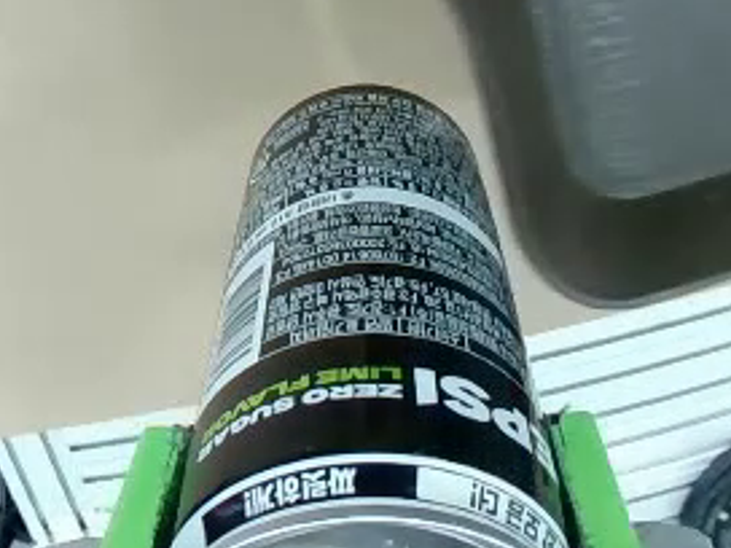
Q1. Along the camera's viewing axis, how much farther is the surface at <157, 65> than the surface at <315, 503> (cm)? Round it. Spell it out.
A1. Thirty-one centimetres

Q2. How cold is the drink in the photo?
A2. Can't tell from the photo

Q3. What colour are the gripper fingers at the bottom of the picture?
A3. Green

Q4. What's the distance from my viewpoint to the surface at <310, 175> (cm)? Round it. Spell it out.
A4. Seventeen centimetres

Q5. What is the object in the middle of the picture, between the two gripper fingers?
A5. A Pepsi drink container

